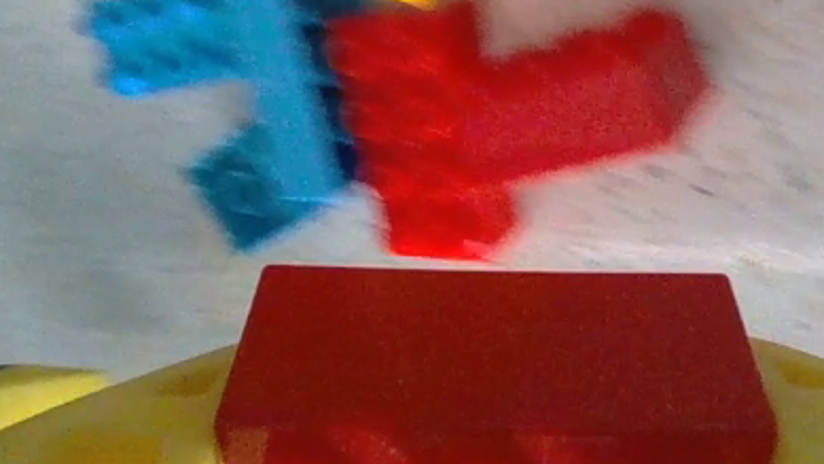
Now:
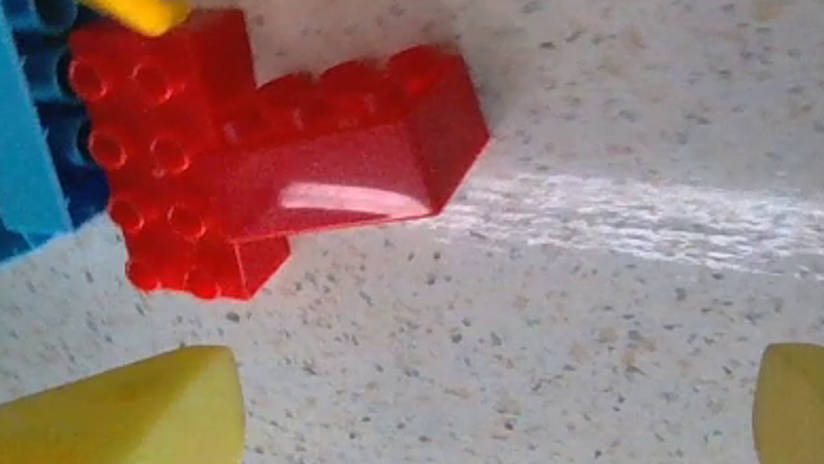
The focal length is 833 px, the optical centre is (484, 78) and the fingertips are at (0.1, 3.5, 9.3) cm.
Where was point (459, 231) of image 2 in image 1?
[685, 183]
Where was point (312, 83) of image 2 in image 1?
[544, 50]
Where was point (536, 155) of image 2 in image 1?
[761, 103]
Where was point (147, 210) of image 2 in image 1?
[402, 178]
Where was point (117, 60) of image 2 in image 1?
[377, 42]
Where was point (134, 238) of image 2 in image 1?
[390, 205]
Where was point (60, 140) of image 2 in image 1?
[327, 119]
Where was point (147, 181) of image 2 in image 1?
[401, 150]
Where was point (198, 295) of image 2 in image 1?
[447, 254]
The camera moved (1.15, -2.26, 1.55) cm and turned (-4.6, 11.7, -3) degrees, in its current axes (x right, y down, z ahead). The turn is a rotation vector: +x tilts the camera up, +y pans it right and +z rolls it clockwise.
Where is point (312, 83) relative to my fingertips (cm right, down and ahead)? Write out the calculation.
Same point in image 1: (544, 50)
Lens distortion: small
Corrected for the turn = (544, 50) rotated by (4.6, -11.7, 3) degrees = (376, -19)
Disparity in y = -19 - 83 = -102 px
Pixels from centre = -19 - 78 = -97 px
Depth = (focal length · move down - pixels from centre · move ahead) / disparity = (833 · (-2.26) - (-97) · 1.55) / (-102) = (-1882.58 - (-150.35)) / (-102) = -1732.23 / (-102) = 17.0 cm
Right of the camera = (x - centre x) · depth / focal length = (312 - 484) · 17.0 / 833 = -3.5 cm
Down from the camera = (y - centre y) · depth / focal length = (83 - 78) · 17.0 / 833 = 0.1 cm
Offset = (right, down, depth) - fingertips = (-3.5, 0.1, 17.0) - (0.1, 3.5, 9.3) = (-3.6, -3.4, 7.7) cm
Would closing now pinch that exact spot? no
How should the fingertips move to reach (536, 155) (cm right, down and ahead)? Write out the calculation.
Same point in image 1: (761, 103)
Lens distortion: small
Corrected for the turn = (761, 103) rotated by (4.6, -11.7, 3) degrees = (582, 46)
Disparity in y = 46 - 155 = -109 px
Pixels from centre = 46 - 78 = -32 px
Depth = (focal length · move down - pixels from centre · move ahead) / disparity = (833 · (-2.26) - (-32) · 1.55) / (-109) = (-1882.58 - (-49.6)) / (-109) = -1832.98 / (-109) = 16.8 cm
Right of the camera = (x - centre x) · depth / focal length = (536 - 484) · 16.8 / 833 = 1.0 cm
Down from the camera = (y - centre y) · depth / focal length = (155 - 78) · 16.8 / 833 = 1.6 cm
Offset = (right, down, depth) - fingertips = (1.0, 1.6, 16.8) - (0.1, 3.5, 9.3) = (0.9, -1.9, 7.5) cm
Would closing now pinch that exact spot? no
